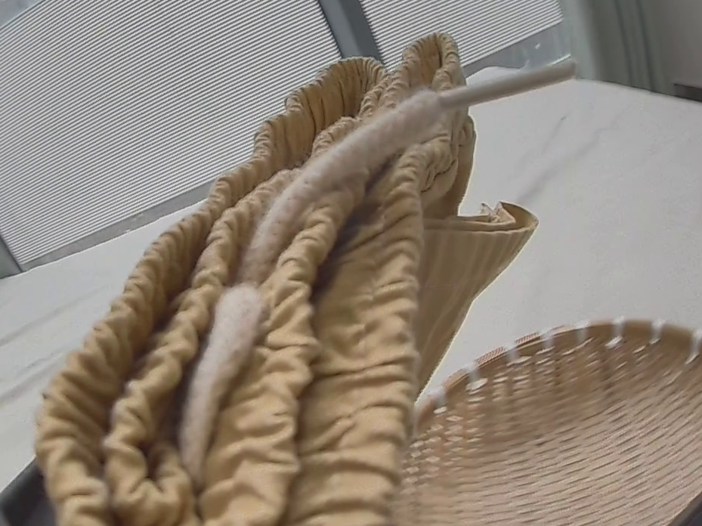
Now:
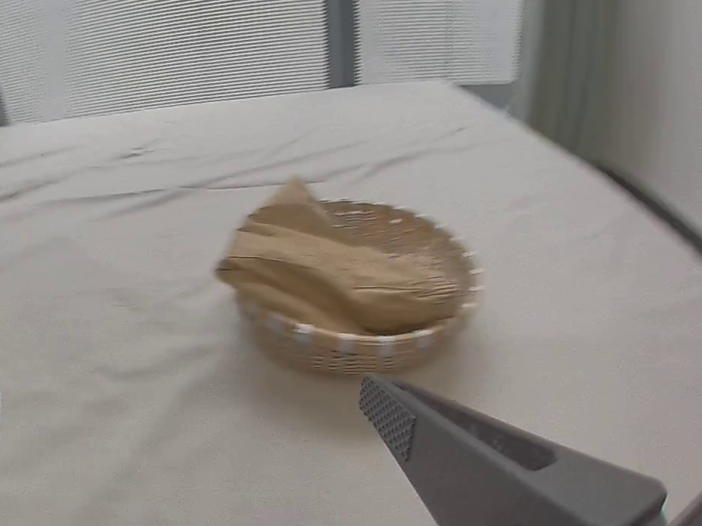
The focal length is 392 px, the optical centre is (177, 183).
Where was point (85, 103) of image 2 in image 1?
[97, 226]
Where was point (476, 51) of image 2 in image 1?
[515, 20]
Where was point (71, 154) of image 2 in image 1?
[85, 308]
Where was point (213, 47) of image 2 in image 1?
[221, 120]
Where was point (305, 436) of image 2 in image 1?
out of view
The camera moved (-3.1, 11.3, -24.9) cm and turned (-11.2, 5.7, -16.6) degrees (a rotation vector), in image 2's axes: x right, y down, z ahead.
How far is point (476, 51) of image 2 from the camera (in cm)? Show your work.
Same point in image 1: (515, 20)
Lens distortion: too large to triangulate
Depth ≈ 117.3 cm
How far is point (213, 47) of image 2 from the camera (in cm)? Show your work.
Same point in image 1: (221, 120)
Lens distortion: small
Without the rotation = (221, 120) rotated by (11.2, -5.7, 16.6) degrees = (212, 50)
Disparity in y = 50 − 47 = 3 px, too small to triangulate
Depth ≈ 141.0 cm
